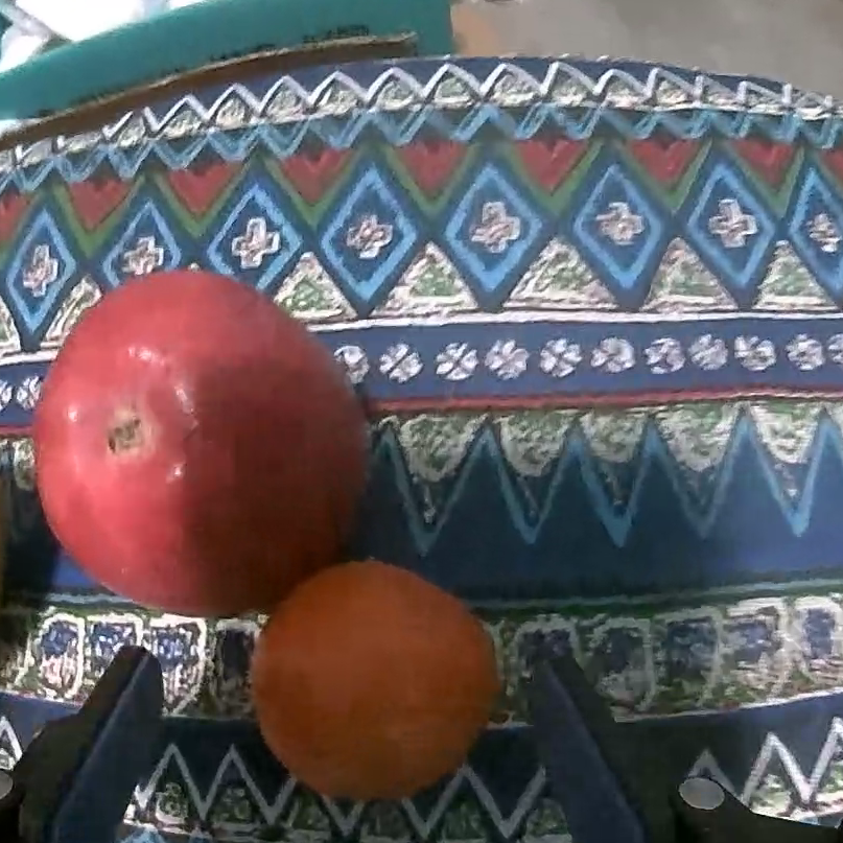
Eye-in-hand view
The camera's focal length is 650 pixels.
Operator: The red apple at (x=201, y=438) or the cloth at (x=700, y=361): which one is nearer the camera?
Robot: The red apple is closer to the camera.
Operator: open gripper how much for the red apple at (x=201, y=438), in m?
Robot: Just about 0.068 m.
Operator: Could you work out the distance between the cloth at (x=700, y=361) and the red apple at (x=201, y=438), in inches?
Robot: Best guess: 5.1 in.
